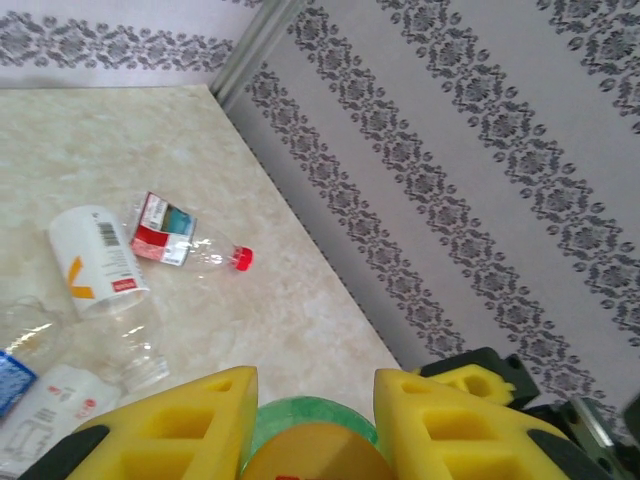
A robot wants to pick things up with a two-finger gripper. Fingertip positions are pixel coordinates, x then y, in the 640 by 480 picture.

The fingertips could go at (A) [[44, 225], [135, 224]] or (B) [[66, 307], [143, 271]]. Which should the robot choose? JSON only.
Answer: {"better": "B", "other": "off_balance"}

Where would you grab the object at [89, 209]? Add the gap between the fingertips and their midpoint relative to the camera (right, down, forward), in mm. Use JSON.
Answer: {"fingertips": [[61, 304], [146, 272]], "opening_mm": 88, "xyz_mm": [-205, 44, 390]}

